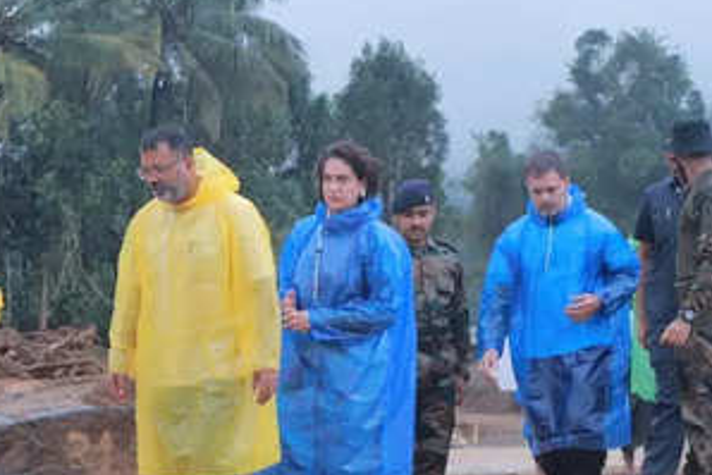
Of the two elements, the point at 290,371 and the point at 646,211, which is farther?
the point at 646,211

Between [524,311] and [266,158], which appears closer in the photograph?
[524,311]

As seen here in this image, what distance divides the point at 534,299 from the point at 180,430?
2158 mm

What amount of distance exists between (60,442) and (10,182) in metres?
24.2

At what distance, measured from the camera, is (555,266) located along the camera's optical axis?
27.7 feet

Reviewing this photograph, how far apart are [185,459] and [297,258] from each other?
1.12 meters

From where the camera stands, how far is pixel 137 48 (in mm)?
35781

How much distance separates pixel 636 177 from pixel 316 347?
4472cm

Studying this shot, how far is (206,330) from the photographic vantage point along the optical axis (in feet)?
22.5

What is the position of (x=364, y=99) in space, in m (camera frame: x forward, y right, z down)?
(45.00, 0.20, -3.25)

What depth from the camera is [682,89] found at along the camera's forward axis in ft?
185

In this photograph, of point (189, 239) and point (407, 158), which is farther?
point (407, 158)

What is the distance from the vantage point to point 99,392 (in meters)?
14.1

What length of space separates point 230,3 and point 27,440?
88.8 ft

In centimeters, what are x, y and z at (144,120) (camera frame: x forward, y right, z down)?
(3865, -427, -236)

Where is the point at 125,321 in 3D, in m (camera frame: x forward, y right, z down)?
(7.13, -0.86, 0.31)

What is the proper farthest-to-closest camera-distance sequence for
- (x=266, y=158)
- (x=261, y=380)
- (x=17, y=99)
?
(x=266, y=158)
(x=17, y=99)
(x=261, y=380)

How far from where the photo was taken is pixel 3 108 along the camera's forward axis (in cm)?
3397

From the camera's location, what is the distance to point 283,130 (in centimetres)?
4121

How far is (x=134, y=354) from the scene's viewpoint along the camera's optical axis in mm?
7151

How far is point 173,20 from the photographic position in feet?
127

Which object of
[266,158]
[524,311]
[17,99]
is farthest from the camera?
[266,158]

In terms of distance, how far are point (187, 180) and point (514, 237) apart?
7.00 feet
